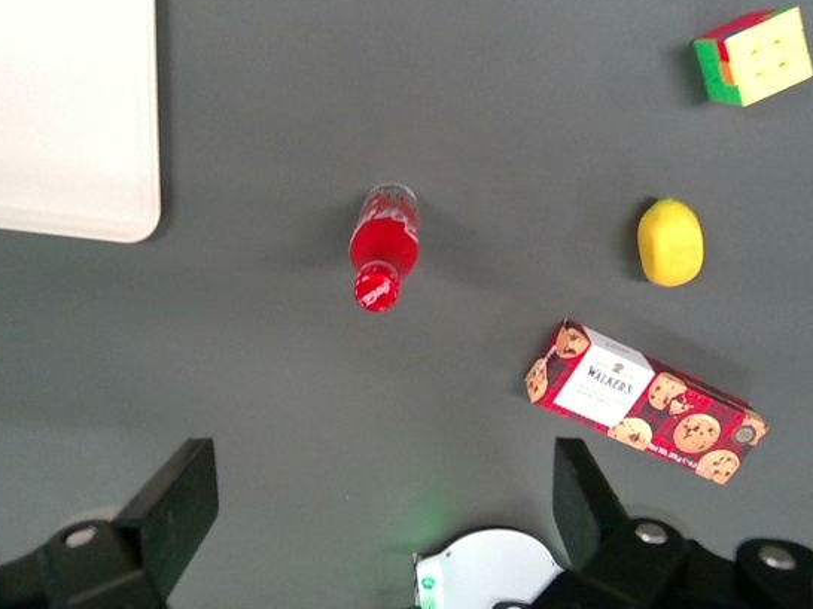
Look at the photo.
* **longest side of the lemon:** 3.1 inches.
* **the lemon camera distance:** 19.7 inches.
* **nearer the camera, the coke bottle or the pale pinkish-beige tray:** The coke bottle.
* **closer: the colour cube or the red cookie box:** The colour cube.
